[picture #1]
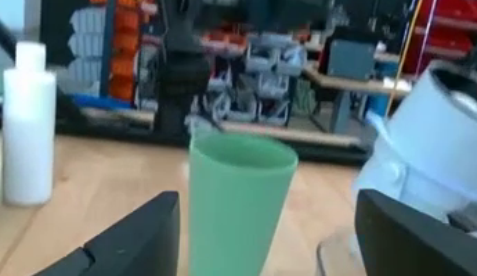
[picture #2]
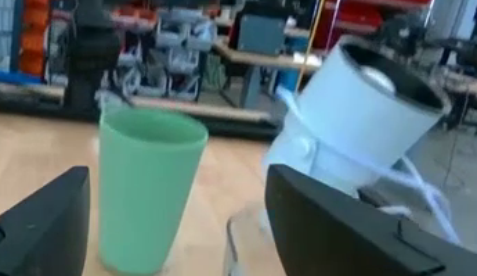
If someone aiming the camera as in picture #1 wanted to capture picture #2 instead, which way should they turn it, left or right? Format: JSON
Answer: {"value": "right"}
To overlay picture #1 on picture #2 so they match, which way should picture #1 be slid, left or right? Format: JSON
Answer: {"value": "left"}
